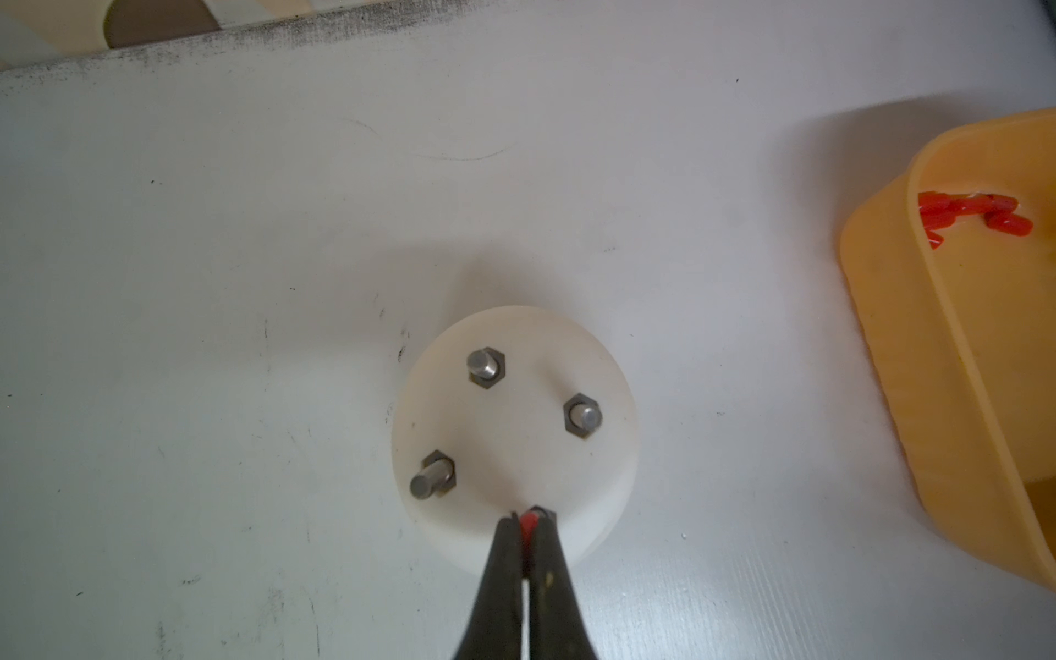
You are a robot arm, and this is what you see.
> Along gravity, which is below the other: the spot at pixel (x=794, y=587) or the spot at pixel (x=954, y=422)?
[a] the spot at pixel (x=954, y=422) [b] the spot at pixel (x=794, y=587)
b
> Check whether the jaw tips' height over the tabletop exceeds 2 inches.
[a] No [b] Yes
b
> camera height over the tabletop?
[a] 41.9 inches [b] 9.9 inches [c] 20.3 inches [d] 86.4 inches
b
